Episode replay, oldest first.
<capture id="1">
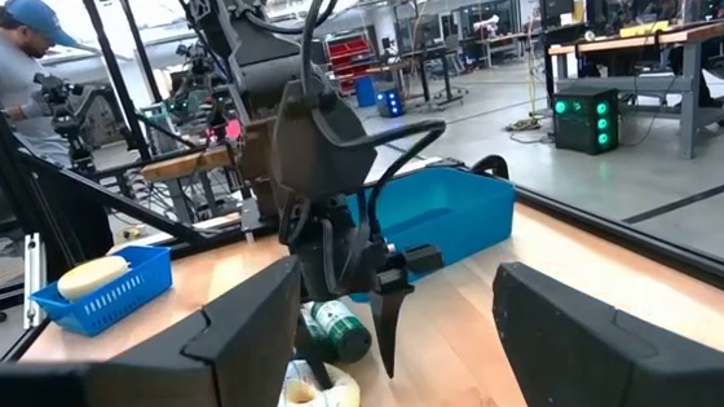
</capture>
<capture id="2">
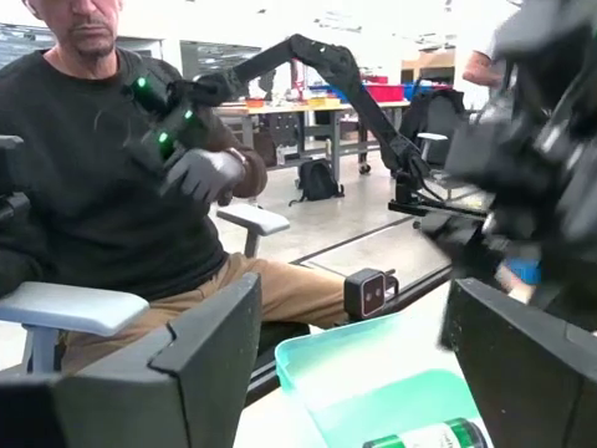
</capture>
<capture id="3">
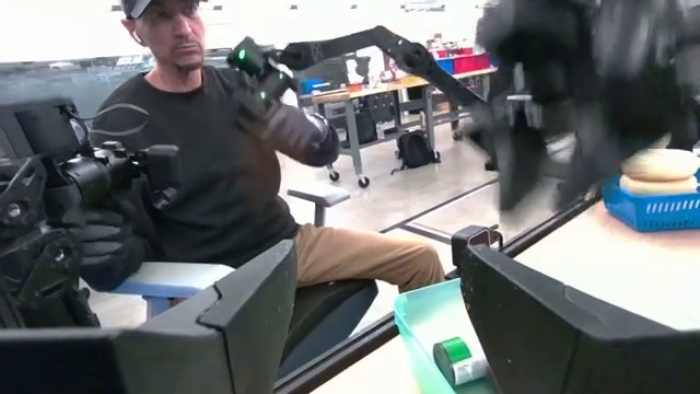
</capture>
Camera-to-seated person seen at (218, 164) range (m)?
0.77
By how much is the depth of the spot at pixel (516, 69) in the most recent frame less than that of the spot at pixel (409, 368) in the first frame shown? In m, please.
0.13
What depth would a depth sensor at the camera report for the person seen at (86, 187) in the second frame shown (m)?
0.64
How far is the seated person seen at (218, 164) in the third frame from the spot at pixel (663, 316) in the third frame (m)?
0.75
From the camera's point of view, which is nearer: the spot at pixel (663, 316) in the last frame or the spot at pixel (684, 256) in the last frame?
spot at pixel (663, 316) in the last frame
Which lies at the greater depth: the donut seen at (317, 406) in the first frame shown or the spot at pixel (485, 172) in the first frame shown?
spot at pixel (485, 172) in the first frame shown
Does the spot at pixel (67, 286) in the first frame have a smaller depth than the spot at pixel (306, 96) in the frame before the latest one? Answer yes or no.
yes
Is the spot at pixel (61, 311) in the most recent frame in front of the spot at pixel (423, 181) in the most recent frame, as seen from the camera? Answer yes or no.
yes
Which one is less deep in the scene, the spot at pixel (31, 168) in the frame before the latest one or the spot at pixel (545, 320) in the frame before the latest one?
spot at pixel (545, 320) in the frame before the latest one
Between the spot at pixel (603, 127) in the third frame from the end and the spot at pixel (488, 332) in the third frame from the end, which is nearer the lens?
spot at pixel (488, 332) in the third frame from the end
